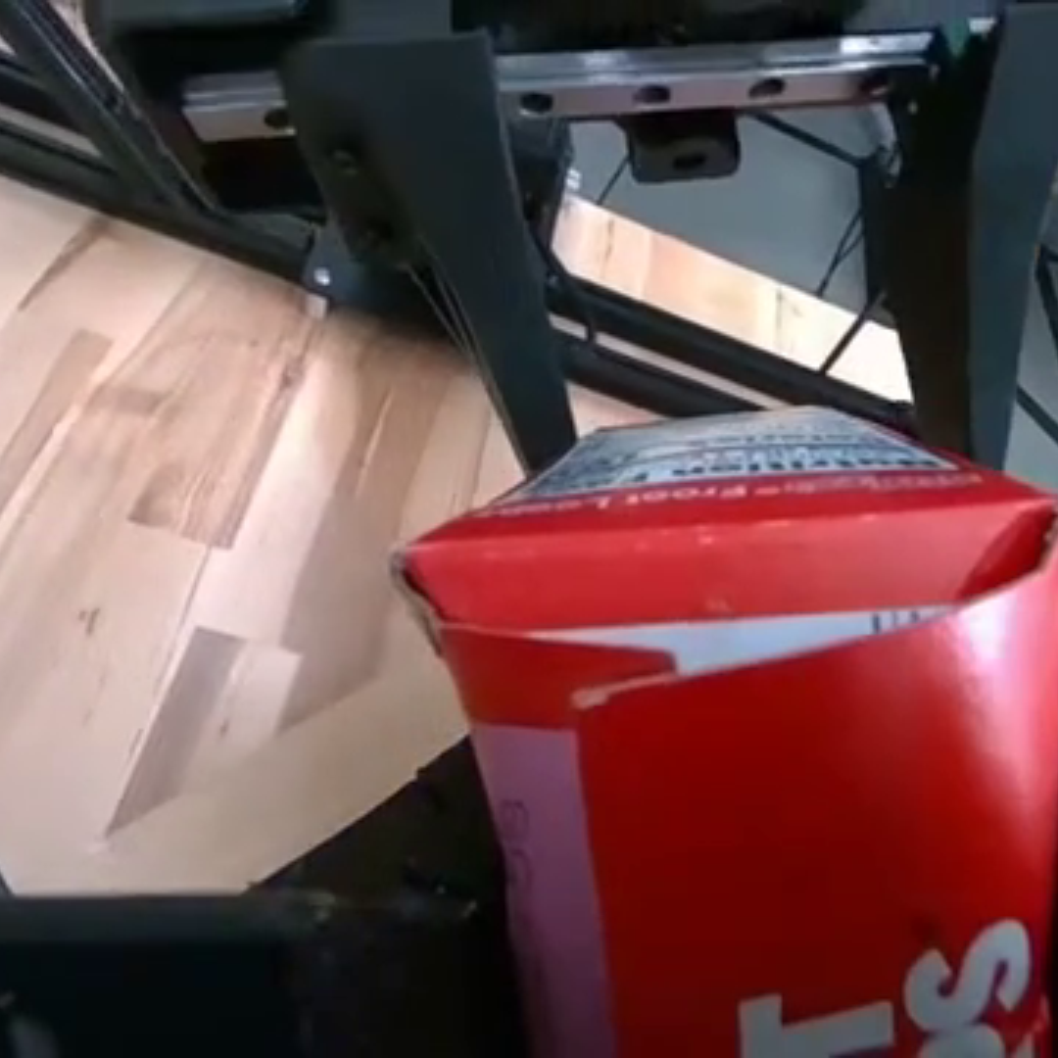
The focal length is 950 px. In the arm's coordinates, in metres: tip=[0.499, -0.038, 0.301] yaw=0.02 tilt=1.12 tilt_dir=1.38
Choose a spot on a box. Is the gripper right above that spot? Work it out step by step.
Box: pixel (747, 612)
Going straight down, the gripper lands: below the picture
Gap right in the picture ≈ -0.023 m
Gap up in the picture ≈ -0.023 m, after correcting for the viewing angle (in raw pixels, the point is above the landing spot)
Picture right, in the arm's axes = (cos(yaw), sin(yaw)) = (cos(0.02), sin(0.02)) = (1.000, 0.020)
Picture up, in the arm's axes = (-sin(yaw), cos(yaw)) = (-0.020, 1.000)
Move = gap right * picture right + gap up * picture up = -0.023 * (1.000, 0.020) + (-0.023) * (-0.020, 1.000) = (-0.023, -0.023) m
Goal = tip + move = (0.499, -0.038) + (-0.023, -0.023) = (0.476, -0.061) m
Distance to move = sqrt((-0.023)^2 + (-0.023)^2) = 0.033 m
Lined up (within 0.02 m)? 0.033 >= 0.02, so no
